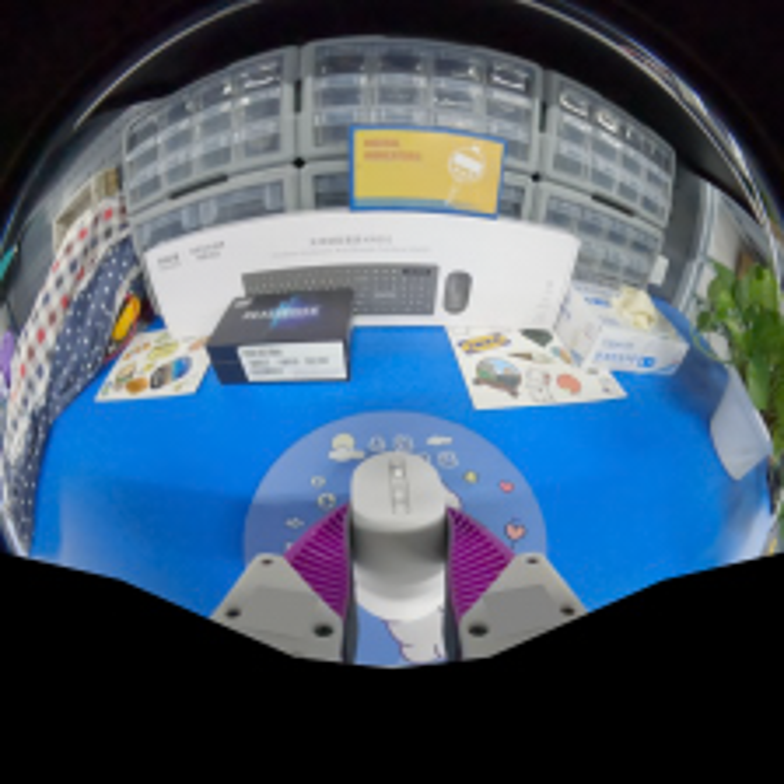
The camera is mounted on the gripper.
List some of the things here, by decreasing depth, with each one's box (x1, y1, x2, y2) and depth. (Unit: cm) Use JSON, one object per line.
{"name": "gray plastic drawer cabinet", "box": [532, 182, 662, 287], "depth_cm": 33.5}
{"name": "sticker sheet", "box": [448, 329, 626, 410], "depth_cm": 31.2}
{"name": "sticker sheet", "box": [98, 329, 210, 402], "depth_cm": 31.2}
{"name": "white keyboard box", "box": [144, 210, 578, 336], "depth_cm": 31.1}
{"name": "white tissue box", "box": [556, 280, 690, 374], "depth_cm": 29.6}
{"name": "black box", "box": [206, 290, 354, 385], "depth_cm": 26.4}
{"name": "yellow card", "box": [350, 126, 504, 217], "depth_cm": 22.6}

